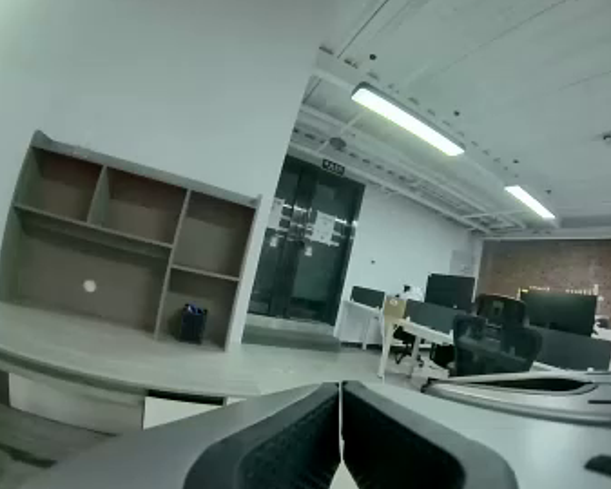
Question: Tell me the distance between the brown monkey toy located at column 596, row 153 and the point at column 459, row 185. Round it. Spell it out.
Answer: brown monkey toy not visible

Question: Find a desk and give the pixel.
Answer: column 106, row 357

